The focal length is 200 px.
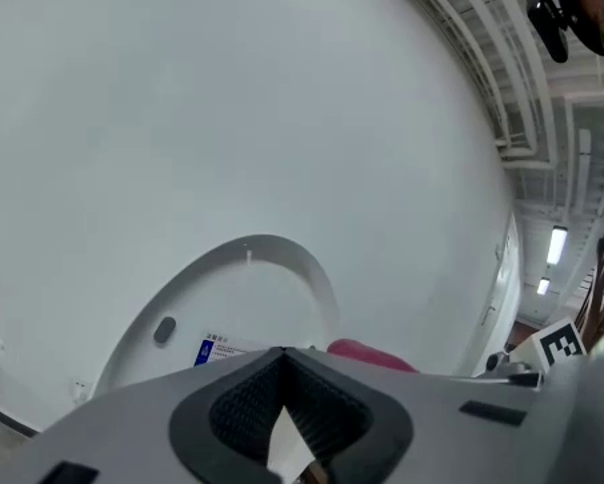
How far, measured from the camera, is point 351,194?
1.781 feet

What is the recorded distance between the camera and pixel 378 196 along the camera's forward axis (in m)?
0.597

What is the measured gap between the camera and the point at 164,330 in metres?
0.205

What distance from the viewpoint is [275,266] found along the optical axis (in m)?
0.324

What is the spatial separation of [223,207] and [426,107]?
0.907 metres

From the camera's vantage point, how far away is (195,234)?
1.131ft

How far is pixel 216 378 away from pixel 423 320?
106.0 cm

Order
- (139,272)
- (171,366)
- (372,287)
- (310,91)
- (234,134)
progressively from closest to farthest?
(171,366), (139,272), (234,134), (310,91), (372,287)

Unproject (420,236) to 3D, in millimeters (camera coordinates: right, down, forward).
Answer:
(466, -24, 744)

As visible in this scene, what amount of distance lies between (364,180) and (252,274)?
43.1 cm

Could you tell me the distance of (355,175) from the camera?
0.544 meters

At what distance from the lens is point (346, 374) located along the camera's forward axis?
7.7 centimetres

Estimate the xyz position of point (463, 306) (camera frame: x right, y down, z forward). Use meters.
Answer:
(1.113, 0.418, 1.164)

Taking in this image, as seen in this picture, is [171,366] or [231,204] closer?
[171,366]

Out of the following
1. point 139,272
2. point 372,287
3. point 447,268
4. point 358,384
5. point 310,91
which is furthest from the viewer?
point 447,268

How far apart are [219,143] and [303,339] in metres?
0.413

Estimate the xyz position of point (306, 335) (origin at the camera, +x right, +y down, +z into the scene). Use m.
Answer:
(0.010, 0.173, 0.352)

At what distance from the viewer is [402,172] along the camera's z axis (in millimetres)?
645

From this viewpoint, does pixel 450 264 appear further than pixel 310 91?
Yes

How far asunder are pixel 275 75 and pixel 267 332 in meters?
0.560

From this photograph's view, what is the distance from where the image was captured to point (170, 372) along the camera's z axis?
0.697 ft

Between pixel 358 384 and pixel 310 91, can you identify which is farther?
pixel 310 91
